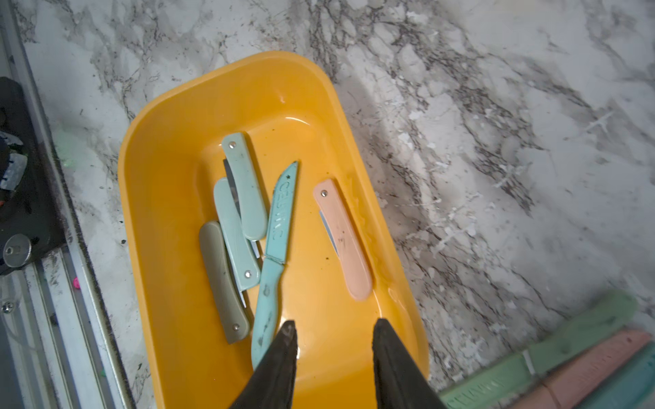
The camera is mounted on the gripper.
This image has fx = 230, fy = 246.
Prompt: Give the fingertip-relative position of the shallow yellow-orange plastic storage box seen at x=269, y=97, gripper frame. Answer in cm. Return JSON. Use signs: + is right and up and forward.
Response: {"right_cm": -5, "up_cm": 8, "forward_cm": 16}

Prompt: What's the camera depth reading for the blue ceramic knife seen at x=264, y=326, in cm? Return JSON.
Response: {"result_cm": 19}

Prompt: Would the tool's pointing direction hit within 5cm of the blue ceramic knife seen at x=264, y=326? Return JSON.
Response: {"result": false}

